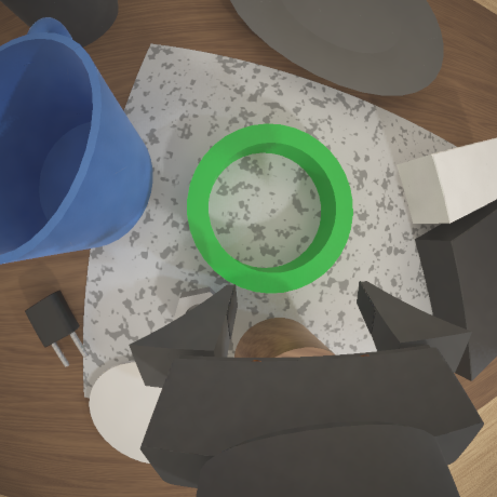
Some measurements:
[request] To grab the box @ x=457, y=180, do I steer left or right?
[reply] right
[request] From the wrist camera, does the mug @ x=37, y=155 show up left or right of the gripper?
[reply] left
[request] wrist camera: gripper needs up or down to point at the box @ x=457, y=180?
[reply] up
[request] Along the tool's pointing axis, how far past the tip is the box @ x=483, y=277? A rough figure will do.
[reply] about 42 millimetres
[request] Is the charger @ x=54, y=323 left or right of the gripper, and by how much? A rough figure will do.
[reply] left 150 millimetres
